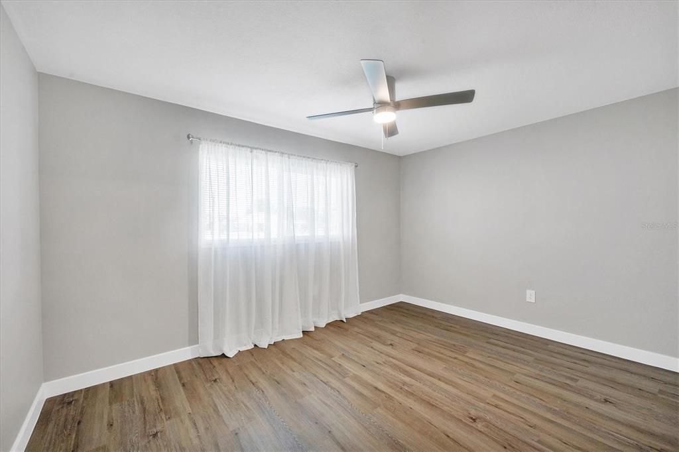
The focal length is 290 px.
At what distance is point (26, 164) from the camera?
1820 mm

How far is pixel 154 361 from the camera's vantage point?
99.5 inches

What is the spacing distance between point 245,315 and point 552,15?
3298mm

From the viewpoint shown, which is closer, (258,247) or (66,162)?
(66,162)

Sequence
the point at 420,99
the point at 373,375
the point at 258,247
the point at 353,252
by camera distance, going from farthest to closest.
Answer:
the point at 353,252 > the point at 258,247 > the point at 373,375 > the point at 420,99

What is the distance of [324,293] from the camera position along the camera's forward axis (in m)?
3.65

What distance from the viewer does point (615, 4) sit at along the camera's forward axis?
1.50 m

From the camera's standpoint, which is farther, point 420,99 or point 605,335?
point 605,335

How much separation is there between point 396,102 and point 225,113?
1785 millimetres

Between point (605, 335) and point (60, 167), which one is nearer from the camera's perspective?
point (60, 167)

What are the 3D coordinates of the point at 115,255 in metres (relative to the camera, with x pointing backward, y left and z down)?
(-2.36, 1.86, 0.24)

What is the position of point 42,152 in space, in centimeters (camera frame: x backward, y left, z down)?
(-211, 219, -54)

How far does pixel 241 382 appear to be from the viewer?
91.1 inches

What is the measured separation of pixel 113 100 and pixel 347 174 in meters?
2.56

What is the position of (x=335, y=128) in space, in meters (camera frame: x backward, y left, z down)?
(-3.44, 0.04, -1.17)

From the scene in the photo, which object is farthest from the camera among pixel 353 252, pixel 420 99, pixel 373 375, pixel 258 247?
pixel 353 252

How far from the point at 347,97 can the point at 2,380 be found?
9.35ft

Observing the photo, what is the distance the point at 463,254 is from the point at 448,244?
253mm

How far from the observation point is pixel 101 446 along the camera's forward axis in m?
1.66

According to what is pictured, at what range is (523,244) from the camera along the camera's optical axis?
3385 mm

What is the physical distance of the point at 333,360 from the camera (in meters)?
2.69

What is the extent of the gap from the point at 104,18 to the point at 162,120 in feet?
3.52

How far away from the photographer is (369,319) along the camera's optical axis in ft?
12.6
